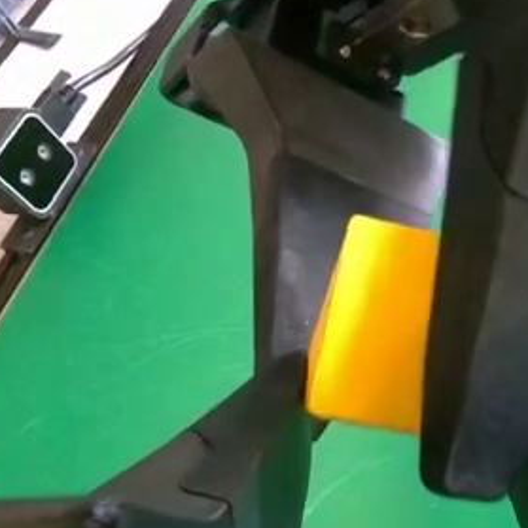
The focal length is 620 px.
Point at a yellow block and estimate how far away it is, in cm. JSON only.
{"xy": [369, 334], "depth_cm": 9.2}
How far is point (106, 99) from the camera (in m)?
0.41
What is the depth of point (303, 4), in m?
0.13
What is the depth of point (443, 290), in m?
0.08
